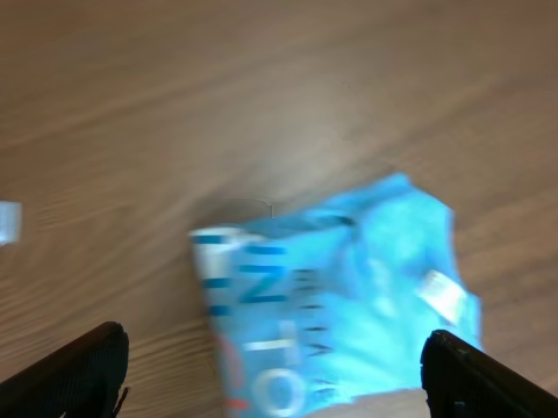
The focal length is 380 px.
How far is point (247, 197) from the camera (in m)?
0.352
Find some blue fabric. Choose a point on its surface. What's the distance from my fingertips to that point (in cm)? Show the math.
Where the fingertips would meet: pixel (274, 343), depth ≈ 9.5 cm
Blue fabric: pixel (324, 321), depth ≈ 28.8 cm
Forward = object depth - fingertip depth = 28.8 - 9.5 = 19.3 cm
Right of the fingertips ≈ 3.7 cm
Down from the fingertips ≈ 5.1 cm
Straight-line distance = √(forward² + right² + down²) = √(19.3² + 3.7² + 5.1²) = 20.3 cm
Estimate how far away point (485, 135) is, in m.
0.363
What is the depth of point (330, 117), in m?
0.358
